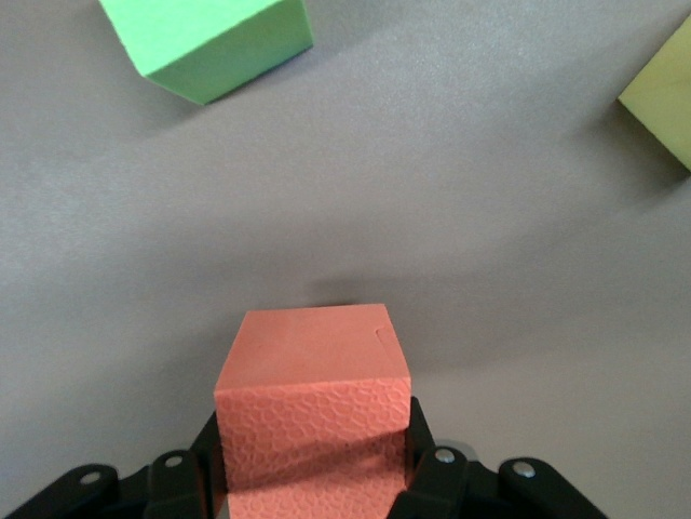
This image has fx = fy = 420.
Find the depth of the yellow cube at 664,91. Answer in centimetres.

17.2 centimetres.

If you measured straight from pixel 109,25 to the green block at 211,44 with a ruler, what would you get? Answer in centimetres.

8.3 centimetres.

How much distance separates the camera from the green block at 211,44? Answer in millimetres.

139 millimetres.

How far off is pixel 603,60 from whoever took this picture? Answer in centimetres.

19.4 centimetres.

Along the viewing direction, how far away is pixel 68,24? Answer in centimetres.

18.4 centimetres.

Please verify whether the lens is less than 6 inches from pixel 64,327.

No.

